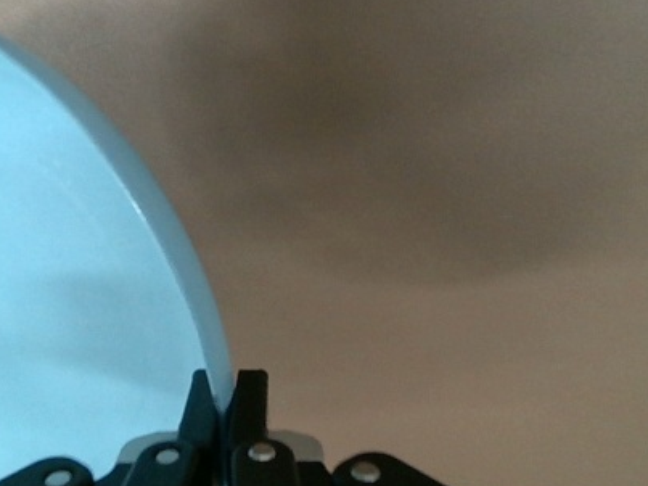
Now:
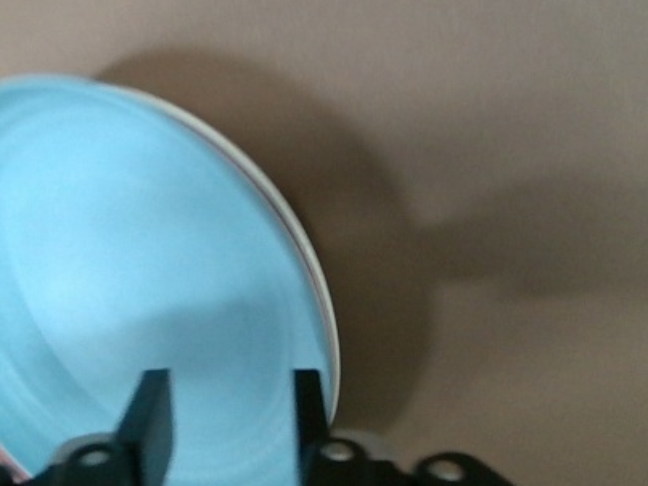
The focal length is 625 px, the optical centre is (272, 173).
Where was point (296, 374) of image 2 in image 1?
on the gripper
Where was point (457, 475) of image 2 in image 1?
on the gripper
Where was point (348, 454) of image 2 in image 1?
on the gripper
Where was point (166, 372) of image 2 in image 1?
on the gripper
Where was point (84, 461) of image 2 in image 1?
on the gripper
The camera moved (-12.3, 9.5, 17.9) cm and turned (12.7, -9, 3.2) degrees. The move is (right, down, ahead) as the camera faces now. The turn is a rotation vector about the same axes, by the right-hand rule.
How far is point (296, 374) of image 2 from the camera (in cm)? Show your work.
In image 1: it moves with the camera, so can't triangulate
Estimated depth ≈ 15.6 cm
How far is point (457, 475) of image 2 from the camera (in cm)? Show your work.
In image 1: it moves with the camera, so can't triangulate
Estimated depth ≈ 10.6 cm
